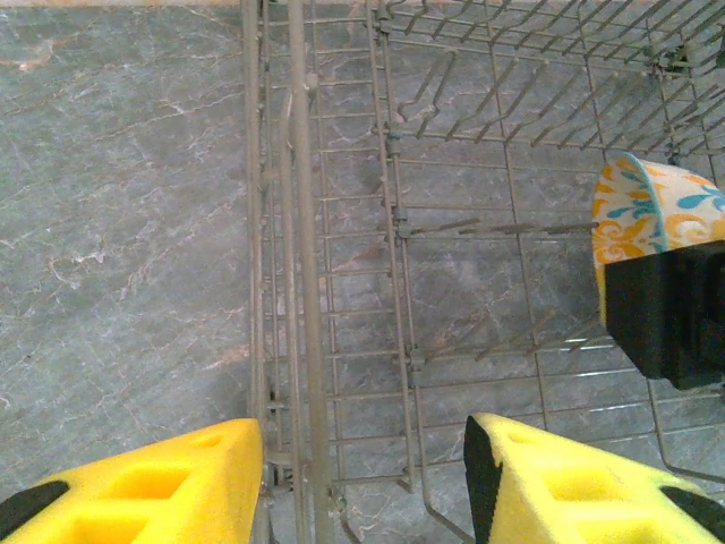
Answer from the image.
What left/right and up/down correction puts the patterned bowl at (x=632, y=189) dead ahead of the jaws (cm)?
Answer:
right 15.6, then up 0.4
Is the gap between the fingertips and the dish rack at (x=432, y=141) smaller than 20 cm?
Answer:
no
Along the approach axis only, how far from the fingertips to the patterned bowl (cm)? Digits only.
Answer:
18.6
